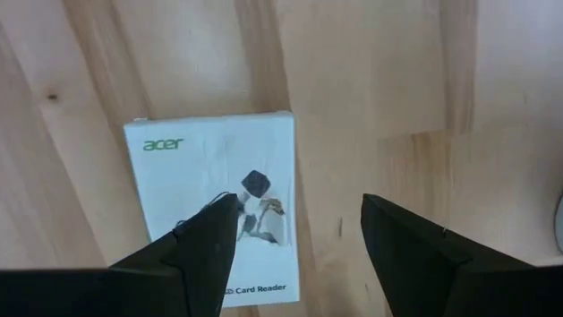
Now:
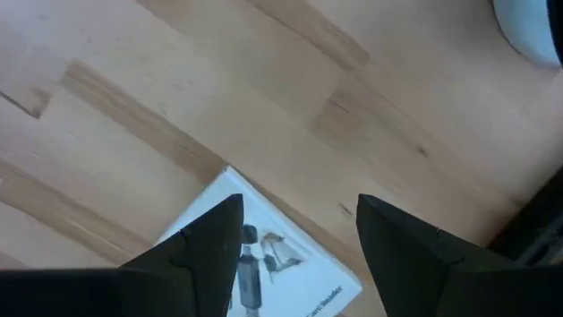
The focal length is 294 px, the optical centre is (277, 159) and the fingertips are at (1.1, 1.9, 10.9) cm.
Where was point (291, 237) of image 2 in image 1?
[290, 218]
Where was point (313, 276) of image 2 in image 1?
[272, 261]
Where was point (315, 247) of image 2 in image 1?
[294, 239]
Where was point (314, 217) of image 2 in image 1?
[311, 214]
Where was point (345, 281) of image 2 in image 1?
[292, 284]
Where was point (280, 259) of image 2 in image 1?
[260, 226]
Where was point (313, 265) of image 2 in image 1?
[281, 253]
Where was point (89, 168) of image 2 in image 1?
out of view
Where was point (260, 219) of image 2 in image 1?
[278, 181]
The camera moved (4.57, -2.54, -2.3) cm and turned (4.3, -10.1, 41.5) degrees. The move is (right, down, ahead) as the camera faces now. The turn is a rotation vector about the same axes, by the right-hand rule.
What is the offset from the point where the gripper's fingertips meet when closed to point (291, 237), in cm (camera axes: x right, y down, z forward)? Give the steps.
In image 1: (290, 218)
Lens distortion: small
Without the rotation = (290, 218) rotated by (-4.3, 10.1, -41.5) degrees = (385, 199)
Disparity in x = 385 - 291 = 94 px
Pixels from centre = 385 - 277 = 108 px
Depth = (focal length * move right - pixels from centre * move ahead) / disparity = (294 * 4.57 - 108 * (-2.3)) / 94 = (1343.58 - (-248.4)) / 94 = 1591.98 / 94 = 16.9 cm
Right of the camera = (x - centre x) * depth / focal length = (291 - 277) * 16.9 / 294 = 0.8 cm
Down from the camera = (y - centre y) * depth / focal length = (237 - 159) * 16.9 / 294 = 4.5 cm
Offset = (right, down, depth) - fingertips = (0.8, 4.5, 16.9) - (1.1, 1.9, 10.9) = (-0.3, 2.6, 6.0) cm
Between the fingers? no
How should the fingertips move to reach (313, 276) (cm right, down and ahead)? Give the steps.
In image 1: (272, 261)
Lens distortion: small
Without the rotation = (272, 261) rotated by (-4.3, 10.1, -41.5) degrees = (402, 246)
Disparity in x = 402 - 313 = 89 px
Pixels from centre = 402 - 277 = 125 px
Depth = (focal length * move right - pixels from centre * move ahead) / disparity = (294 * 4.57 - 125 * (-2.3)) / 89 = (1343.58 - (-287.5)) / 89 = 1631.08 / 89 = 18.3 cm
Right of the camera = (x - centre x) * depth / focal length = (313 - 277) * 18.3 / 294 = 2.2 cm
Down from the camera = (y - centre y) * depth / focal length = (276 - 159) * 18.3 / 294 = 7.3 cm
Offset = (right, down, depth) - fingertips = (2.2, 7.3, 18.3) - (1.1, 1.9, 10.9) = (1.1, 5.4, 7.4) cm
Between the fingers? no
